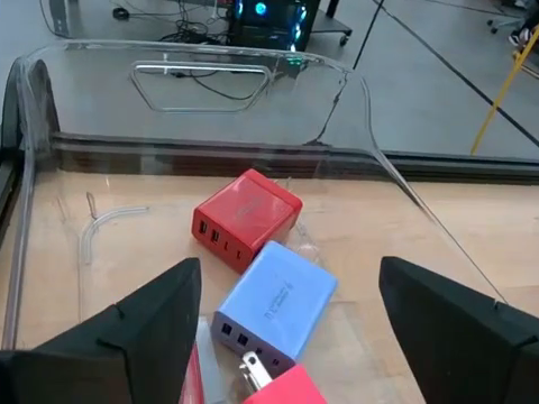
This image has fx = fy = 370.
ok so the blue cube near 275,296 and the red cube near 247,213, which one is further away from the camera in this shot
red cube

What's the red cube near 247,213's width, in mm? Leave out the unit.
48

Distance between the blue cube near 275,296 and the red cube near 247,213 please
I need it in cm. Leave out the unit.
5.9

